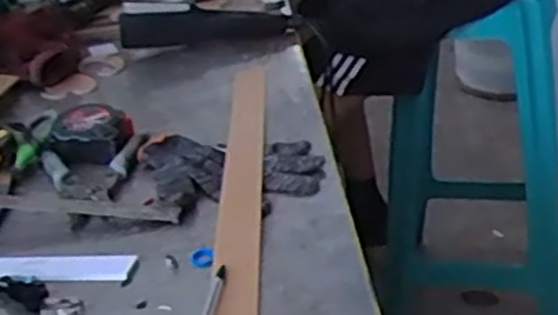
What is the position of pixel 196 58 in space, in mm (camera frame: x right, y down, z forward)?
(-117, -141, 1204)

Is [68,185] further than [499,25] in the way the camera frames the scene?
No

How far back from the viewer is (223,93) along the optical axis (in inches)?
42.33

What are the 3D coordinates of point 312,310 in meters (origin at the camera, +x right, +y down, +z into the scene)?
(0.026, 0.117, 0.643)

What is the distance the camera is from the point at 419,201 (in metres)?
1.875

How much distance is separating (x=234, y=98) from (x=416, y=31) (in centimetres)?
51.6

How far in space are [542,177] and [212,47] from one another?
2.666 ft

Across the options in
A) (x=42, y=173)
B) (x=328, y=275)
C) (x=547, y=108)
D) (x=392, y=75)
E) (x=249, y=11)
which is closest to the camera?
(x=328, y=275)

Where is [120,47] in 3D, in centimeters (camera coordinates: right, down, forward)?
(-23.1, -16.0, 123.1)

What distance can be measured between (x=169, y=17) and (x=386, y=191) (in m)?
0.810

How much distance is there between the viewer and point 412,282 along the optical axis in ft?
5.902

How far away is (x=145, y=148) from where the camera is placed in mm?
884

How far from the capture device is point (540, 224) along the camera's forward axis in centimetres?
174.4

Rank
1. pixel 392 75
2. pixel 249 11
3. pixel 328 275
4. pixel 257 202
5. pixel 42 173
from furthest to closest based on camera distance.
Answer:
pixel 392 75, pixel 249 11, pixel 42 173, pixel 257 202, pixel 328 275

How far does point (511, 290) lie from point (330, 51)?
0.731 meters

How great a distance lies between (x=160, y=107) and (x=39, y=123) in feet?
0.475

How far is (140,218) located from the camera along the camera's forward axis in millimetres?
778

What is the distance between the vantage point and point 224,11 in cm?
127.8

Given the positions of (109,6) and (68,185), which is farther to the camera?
(109,6)

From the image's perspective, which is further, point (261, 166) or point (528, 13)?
point (528, 13)

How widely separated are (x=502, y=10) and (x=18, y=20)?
812 mm

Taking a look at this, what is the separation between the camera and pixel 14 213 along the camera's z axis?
79.1cm

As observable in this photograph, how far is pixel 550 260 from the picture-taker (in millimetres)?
1789
